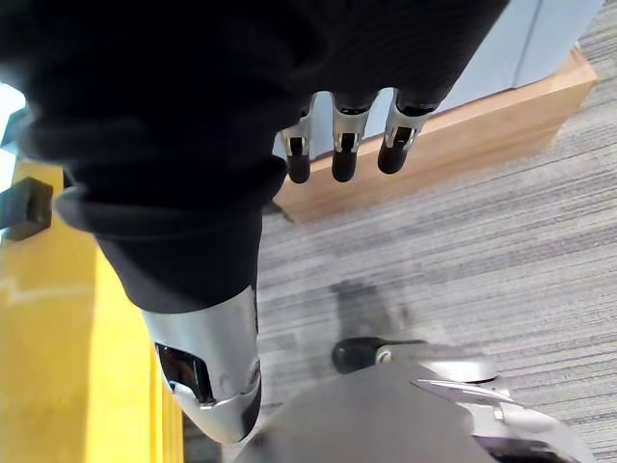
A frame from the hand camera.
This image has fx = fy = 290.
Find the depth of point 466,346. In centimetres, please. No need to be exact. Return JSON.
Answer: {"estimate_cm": 50}
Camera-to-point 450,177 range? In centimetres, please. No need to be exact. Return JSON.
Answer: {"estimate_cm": 57}
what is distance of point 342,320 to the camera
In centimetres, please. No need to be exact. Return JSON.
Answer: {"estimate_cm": 57}
